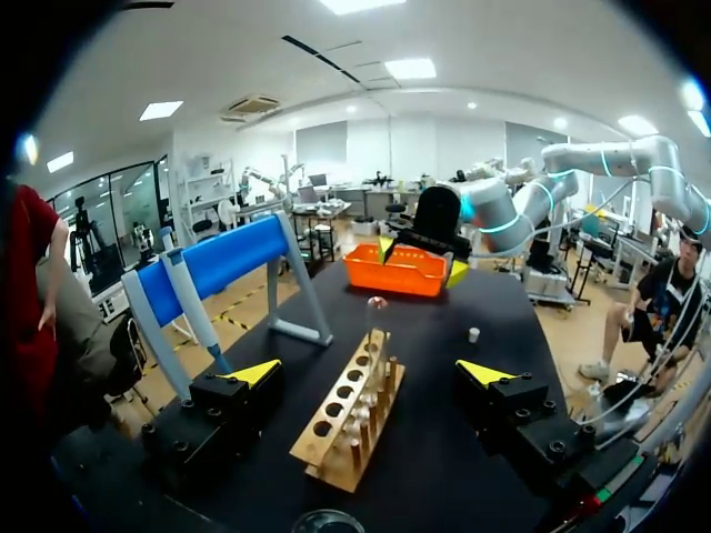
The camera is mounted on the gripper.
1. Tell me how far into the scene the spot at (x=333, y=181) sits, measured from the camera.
around 553.8 centimeters
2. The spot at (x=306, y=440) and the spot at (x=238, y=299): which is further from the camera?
the spot at (x=238, y=299)
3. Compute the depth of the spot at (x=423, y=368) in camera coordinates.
around 40.8 centimeters
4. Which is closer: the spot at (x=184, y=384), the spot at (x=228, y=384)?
the spot at (x=228, y=384)
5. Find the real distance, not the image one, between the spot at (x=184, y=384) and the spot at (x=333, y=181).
around 595.2 centimeters
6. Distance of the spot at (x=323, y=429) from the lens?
around 29.4 centimeters
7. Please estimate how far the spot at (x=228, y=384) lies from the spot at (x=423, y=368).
around 39.5 centimeters
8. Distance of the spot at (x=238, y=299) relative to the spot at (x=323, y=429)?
around 224.7 centimeters
